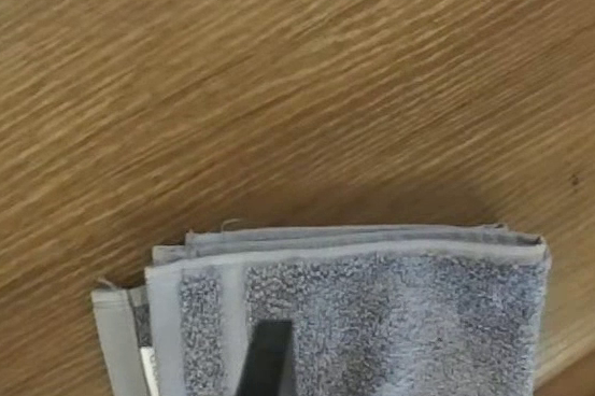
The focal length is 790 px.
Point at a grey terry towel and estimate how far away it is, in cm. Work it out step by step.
Position in the image: (408, 301)
Opposite edges: (153, 342), (533, 382)
Size in pixels = sqrt((533 - 153)**2 + (382 - 342)**2) = 382 px
True size ~ 16.3 cm
Depth = focal length * true size / size in pixels = 790 * 16.3 / 382 = 33.7 cm
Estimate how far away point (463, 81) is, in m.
0.325
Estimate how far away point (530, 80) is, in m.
0.331
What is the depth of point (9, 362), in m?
0.322
